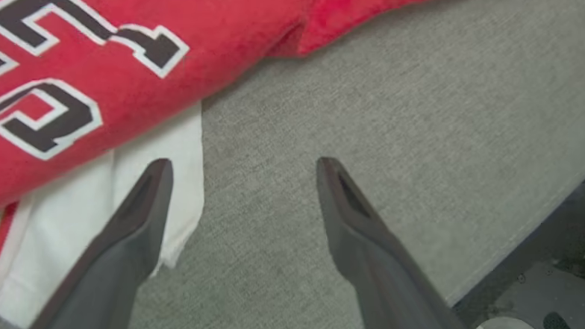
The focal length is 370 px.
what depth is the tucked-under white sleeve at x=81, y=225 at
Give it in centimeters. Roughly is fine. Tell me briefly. Along the camera's viewing axis, the tucked-under white sleeve at x=81, y=225 is 13 cm out.
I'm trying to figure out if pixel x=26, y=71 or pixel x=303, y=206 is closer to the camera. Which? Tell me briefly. Weighing pixel x=26, y=71 against pixel x=303, y=206 for camera distance, the nearer is pixel x=26, y=71.
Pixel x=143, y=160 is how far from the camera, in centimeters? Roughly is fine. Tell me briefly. In this image, the depth of pixel x=143, y=160 is roughly 14 cm.
